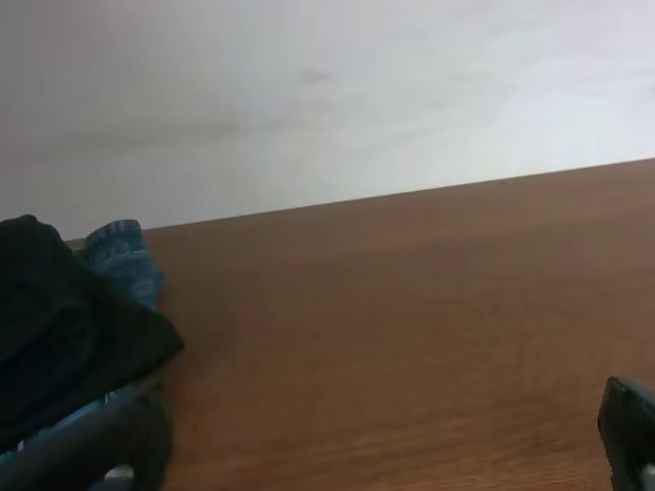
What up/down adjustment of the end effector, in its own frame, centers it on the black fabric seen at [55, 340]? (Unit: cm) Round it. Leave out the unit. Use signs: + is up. -10
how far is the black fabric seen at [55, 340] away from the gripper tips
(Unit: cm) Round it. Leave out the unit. 27
